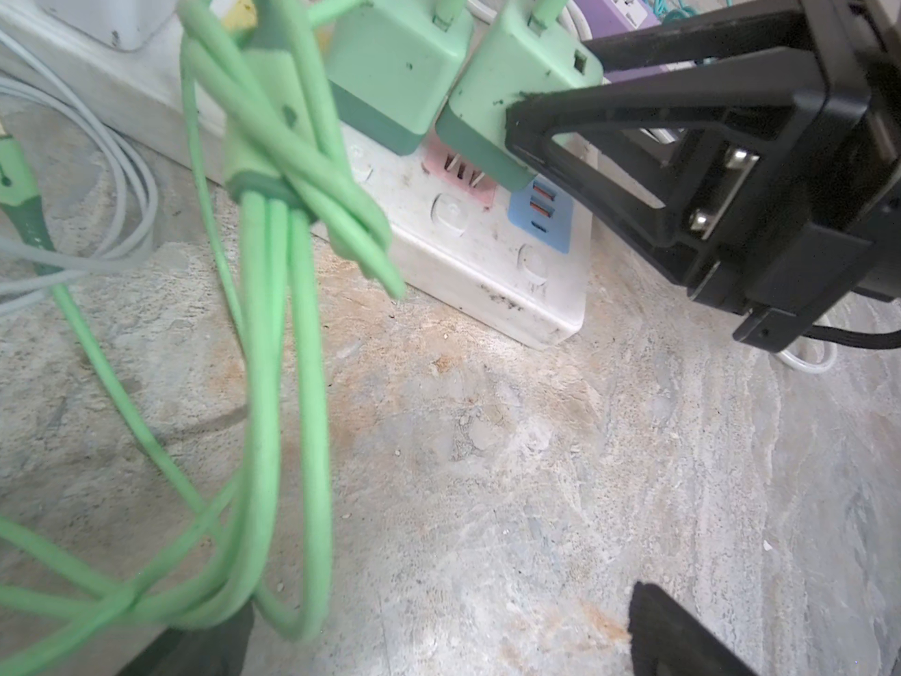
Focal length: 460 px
Compute the distance along the gripper's forward axis from the finger tips to the white power strip at pixel column 464, row 254. About 11.4 cm.
how do i move the hand so it points straight at the white power strip at pixel column 464, row 254, left/right and up/down 1.2 cm right / 3.3 cm up.
need to line up on the green charger plug at pixel column 532, row 58, how much each way 3.1 cm right / 9.6 cm up.
